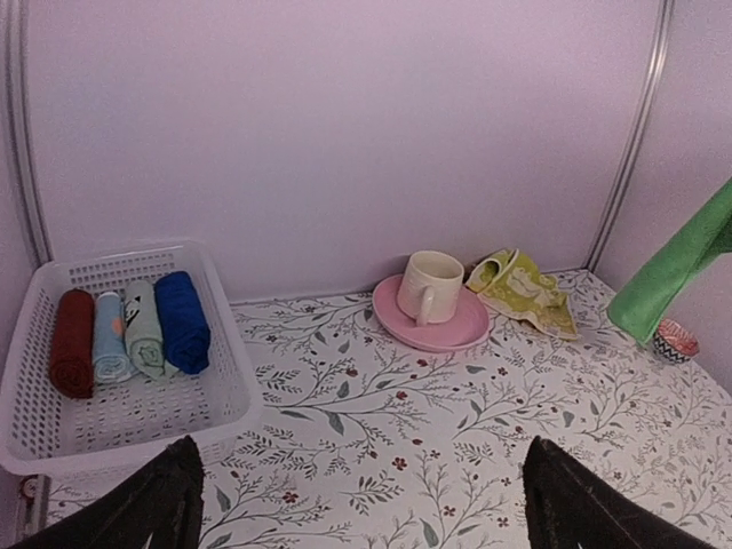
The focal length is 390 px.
Is the green towel @ (143,334) leftwards compared to the claw?
Answer:
yes
how much do we shift the wrist sideways to center the fingers on the white basket @ (97,439)
Tell me briefly.
Answer:
Looks like 300 millimeters to the left.
you need to point at the white basket @ (97,439) - up or down in your camera picture? Tell me briefly.
Answer:
Down in the wrist-cam view.
What is the projected distance from the fingertips to the green towel @ (143,334) along the approach direction? Tell me briefly.
Answer:
Around 275 millimeters forward.
What's the remaining forward stroke to the white basket @ (97,439)? Tell me briefly.
Answer:
Around 163 millimeters forward.
